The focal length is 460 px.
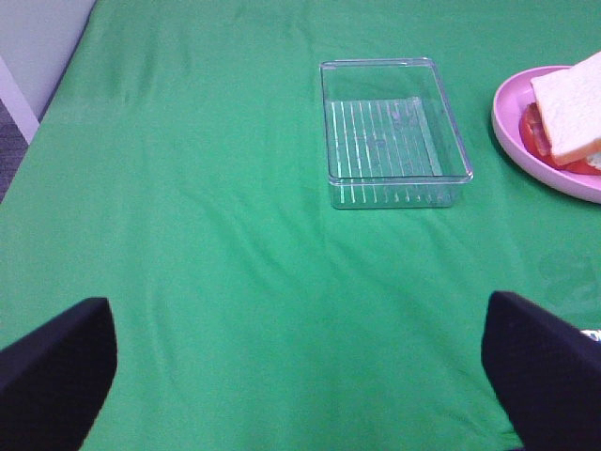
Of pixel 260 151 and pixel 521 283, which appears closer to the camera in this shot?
pixel 521 283

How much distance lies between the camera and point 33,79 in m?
0.552

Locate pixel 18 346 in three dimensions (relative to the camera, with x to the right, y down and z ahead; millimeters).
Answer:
(-54, 27, 91)

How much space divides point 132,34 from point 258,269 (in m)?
0.443

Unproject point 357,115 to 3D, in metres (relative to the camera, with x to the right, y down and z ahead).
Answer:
(0.070, -0.108, 0.555)

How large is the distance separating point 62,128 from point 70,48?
0.546 ft

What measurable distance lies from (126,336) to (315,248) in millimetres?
177

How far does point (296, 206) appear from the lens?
0.465 metres

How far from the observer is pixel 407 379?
35.5 centimetres

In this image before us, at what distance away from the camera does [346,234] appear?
443 millimetres

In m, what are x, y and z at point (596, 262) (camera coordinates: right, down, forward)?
(0.268, 0.052, 0.421)

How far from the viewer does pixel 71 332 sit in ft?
0.324

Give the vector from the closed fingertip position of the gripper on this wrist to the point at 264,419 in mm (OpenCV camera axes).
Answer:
(-25, 123, 217)

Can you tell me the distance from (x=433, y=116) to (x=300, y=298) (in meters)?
0.275

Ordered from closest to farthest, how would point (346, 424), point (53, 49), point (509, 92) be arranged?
point (346, 424) < point (509, 92) < point (53, 49)

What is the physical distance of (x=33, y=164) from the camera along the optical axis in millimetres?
504

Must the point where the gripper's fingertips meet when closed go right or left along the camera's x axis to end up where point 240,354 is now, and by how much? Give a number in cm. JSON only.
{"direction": "left", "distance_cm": 4.6}

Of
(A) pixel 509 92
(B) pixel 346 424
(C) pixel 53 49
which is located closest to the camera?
(B) pixel 346 424

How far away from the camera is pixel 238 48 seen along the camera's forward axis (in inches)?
25.54

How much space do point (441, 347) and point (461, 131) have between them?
0.268m

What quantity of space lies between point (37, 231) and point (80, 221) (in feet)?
0.129

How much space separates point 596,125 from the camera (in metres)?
0.486

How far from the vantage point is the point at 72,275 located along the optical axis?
1.363 ft

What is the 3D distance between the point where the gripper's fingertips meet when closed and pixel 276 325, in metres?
0.272

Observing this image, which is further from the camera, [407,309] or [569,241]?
[569,241]

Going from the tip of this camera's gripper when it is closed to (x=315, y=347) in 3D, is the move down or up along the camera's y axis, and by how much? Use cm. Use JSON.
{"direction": "down", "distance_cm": 8.2}
